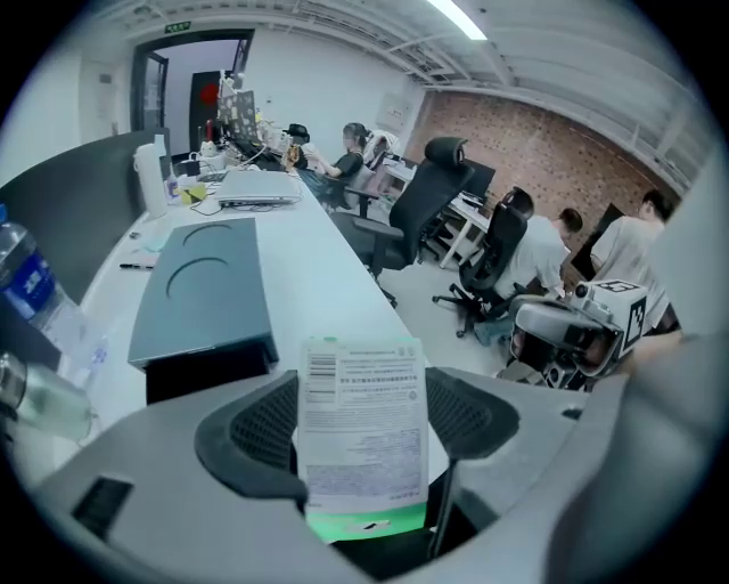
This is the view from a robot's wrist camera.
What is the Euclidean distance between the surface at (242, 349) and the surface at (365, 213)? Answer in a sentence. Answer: The distance from the surface at (242, 349) to the surface at (365, 213) is 123.1 centimetres.
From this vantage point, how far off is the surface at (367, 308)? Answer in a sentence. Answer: The distance from the camera to the surface at (367, 308) is 28.4 centimetres.
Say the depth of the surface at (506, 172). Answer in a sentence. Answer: In this image, the depth of the surface at (506, 172) is roughly 167.8 centimetres.
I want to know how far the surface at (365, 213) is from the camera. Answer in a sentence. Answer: The depth of the surface at (365, 213) is 119.6 centimetres.
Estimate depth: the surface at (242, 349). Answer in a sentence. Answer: The surface at (242, 349) is at a depth of 13.5 centimetres.
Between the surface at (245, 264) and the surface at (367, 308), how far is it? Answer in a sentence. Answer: Measured in 3D, the distance from the surface at (367, 308) to the surface at (245, 264) is 19.1 centimetres.
